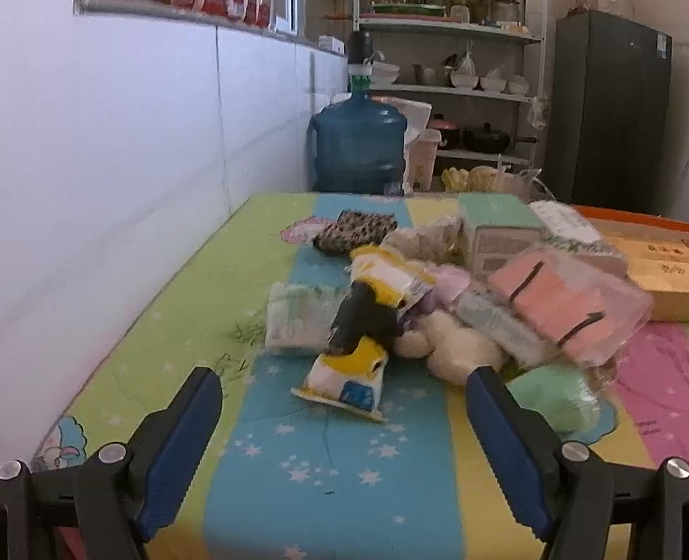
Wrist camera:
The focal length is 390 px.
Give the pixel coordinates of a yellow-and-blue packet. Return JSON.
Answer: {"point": [350, 384]}
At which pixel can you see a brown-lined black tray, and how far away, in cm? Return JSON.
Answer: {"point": null, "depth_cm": null}
